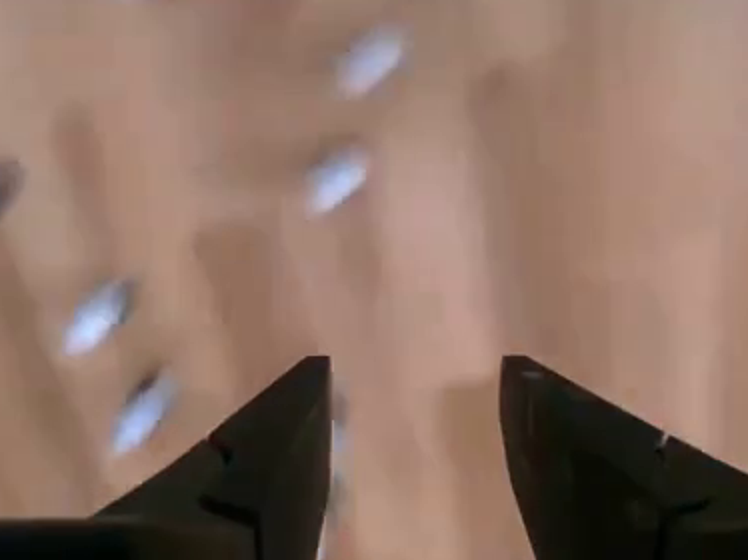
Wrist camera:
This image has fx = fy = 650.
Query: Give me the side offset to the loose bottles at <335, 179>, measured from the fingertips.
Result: 2.2 centimetres to the left, more or less.
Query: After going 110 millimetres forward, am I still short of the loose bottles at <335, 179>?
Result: yes
